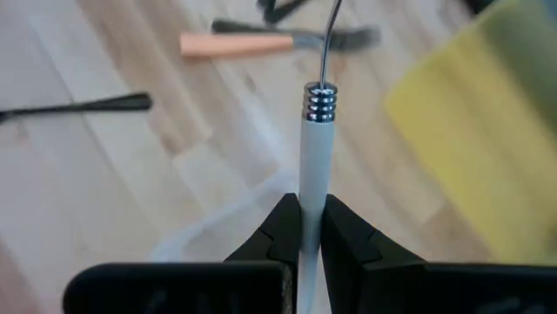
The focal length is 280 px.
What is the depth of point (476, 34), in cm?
34.6
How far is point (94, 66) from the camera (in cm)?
25.6
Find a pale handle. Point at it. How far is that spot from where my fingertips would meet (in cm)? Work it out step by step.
Where the fingertips would meet: pixel (309, 206), depth ≈ 10.9 cm
Pale handle: pixel (200, 44), depth ≈ 26.6 cm
Forward = object depth - fingertip depth = 26.6 - 10.9 = 15.7 cm
Right of the fingertips ≈ -8.8 cm
Down from the fingertips ≈ -12.6 cm
Total distance = √(forward² + right² + down²) = √(15.7² + (-8.8)² + (-12.6)²) = 22.0 cm
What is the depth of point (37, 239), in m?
0.222
